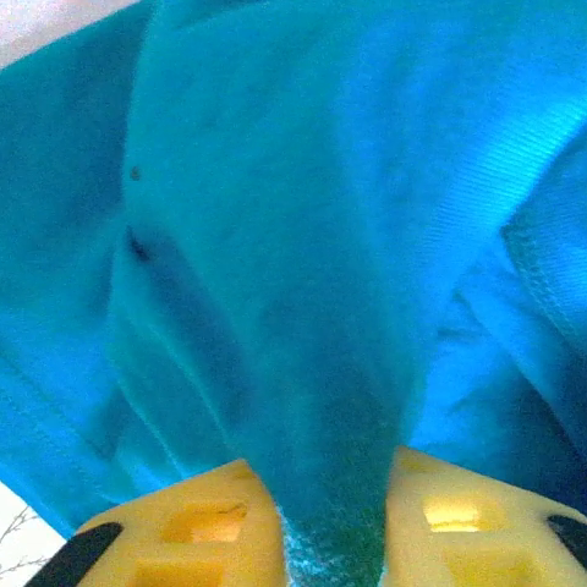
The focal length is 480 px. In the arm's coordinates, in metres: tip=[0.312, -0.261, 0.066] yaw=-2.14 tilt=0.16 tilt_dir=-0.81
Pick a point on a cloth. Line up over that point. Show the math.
Cloth: pixel (300, 237)
Where the gripper would land: (333, 468)
Gap right in the image ≈ -0.005 m
Gap up in the image ≈ 0.045 m
Image right, in the arm's axes = (cos(yaw), sin(yaw)) = (cos(-2.14), sin(-2.14)) = (-0.539, -0.842)
Image up, in the arm's axes = (-sin(yaw), cos(yaw)) = (0.842, -0.539)
Move = gap right * image right + gap up * image up = -0.005 * (-0.539, -0.842) + 0.045 * (0.842, -0.539) = (0.041, -0.020) m
Goal = tip + move = (0.312, -0.261) + (0.041, -0.020) = (0.353, -0.281) m
Length of the move = sqrt(0.041^2 + (-0.020)^2) = 0.046 m
Lined up before moving (within 0.02 m)? 0.046 >= 0.02, so no
